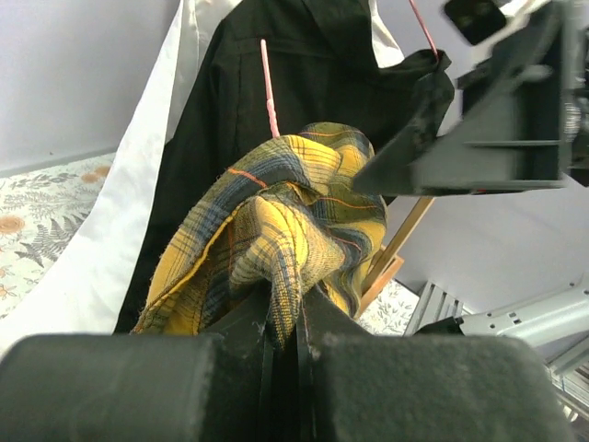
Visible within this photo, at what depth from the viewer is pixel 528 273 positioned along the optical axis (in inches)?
27.65

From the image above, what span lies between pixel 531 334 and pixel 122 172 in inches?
21.43

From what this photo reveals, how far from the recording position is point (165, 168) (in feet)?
1.395

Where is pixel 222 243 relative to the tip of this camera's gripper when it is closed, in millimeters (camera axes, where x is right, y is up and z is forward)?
(-28, 11, 5)

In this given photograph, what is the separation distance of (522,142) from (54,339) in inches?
8.68

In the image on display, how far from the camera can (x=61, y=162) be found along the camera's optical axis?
2.279 ft

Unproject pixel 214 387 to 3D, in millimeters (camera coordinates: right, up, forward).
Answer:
(-8, -16, 36)

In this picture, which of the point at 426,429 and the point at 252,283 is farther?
the point at 252,283

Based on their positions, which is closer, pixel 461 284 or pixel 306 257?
pixel 306 257

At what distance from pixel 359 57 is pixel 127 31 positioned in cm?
49.3

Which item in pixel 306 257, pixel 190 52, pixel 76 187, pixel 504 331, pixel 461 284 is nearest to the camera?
pixel 306 257

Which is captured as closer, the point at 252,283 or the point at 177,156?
the point at 252,283

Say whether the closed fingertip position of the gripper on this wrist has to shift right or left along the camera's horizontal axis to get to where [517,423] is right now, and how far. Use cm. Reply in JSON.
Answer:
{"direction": "right", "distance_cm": 2.2}

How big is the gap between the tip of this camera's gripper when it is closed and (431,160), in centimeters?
9.8

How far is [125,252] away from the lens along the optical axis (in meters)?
0.413

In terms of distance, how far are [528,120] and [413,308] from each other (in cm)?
58.3

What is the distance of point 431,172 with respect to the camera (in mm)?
186

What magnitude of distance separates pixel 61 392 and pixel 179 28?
1.444 ft

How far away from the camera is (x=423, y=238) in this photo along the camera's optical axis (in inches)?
30.88

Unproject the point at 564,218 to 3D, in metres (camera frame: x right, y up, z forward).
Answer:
(0.483, 0.014, 0.637)

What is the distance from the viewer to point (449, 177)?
0.188 m

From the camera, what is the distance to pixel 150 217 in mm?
432

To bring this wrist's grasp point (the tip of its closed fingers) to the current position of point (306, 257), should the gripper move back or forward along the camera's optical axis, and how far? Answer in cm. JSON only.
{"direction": "back", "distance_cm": 3.4}

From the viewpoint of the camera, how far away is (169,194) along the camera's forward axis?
43.5 cm

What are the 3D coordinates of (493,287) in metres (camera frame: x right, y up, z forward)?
(0.415, -0.129, 0.748)

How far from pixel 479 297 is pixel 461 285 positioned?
43mm

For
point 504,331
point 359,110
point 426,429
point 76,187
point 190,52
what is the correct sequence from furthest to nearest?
point 76,187 > point 359,110 > point 504,331 > point 190,52 > point 426,429
